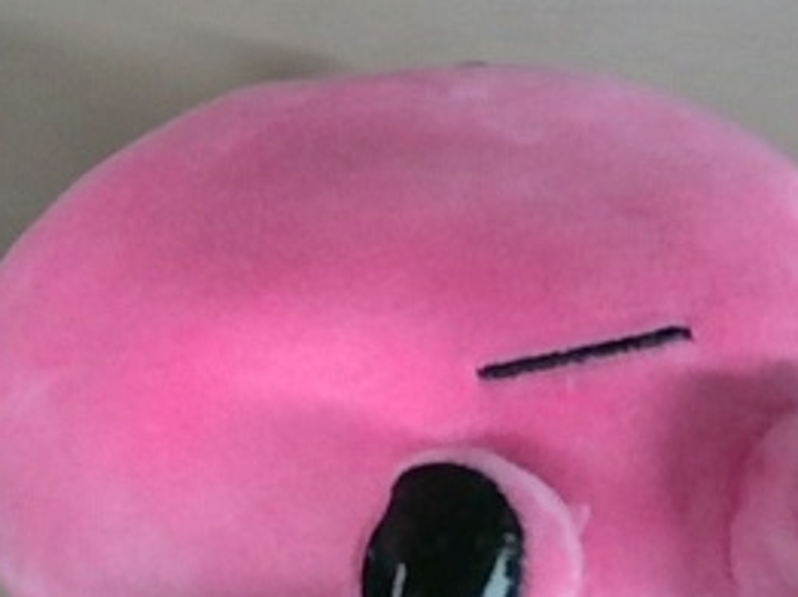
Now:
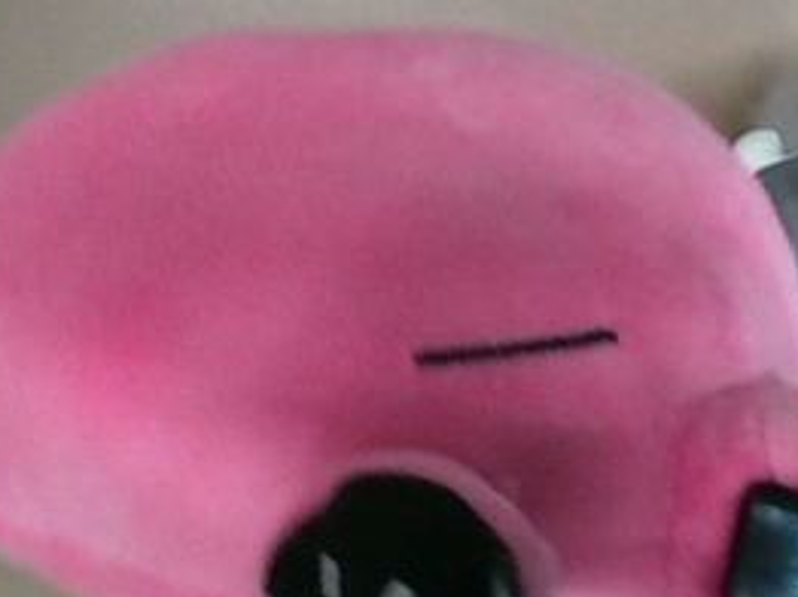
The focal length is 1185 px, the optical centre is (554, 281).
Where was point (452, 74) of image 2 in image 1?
moved
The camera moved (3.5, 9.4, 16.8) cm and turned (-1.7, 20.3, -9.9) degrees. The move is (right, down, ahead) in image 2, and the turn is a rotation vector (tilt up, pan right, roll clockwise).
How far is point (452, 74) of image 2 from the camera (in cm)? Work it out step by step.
Same point in image 1: it moved, so can't triangulate
Depth by eye ≈ 24.8 cm
